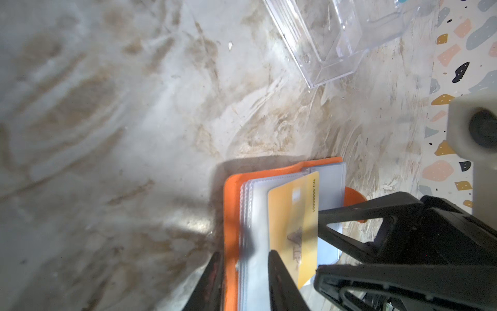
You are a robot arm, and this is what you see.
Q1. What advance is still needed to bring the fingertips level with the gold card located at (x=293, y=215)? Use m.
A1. 0.032 meters

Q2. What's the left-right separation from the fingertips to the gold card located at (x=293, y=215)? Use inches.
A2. Right 1.4 inches

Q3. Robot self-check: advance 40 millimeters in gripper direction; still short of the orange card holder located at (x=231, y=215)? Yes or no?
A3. No

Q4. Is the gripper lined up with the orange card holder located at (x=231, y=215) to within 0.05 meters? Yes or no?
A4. Yes

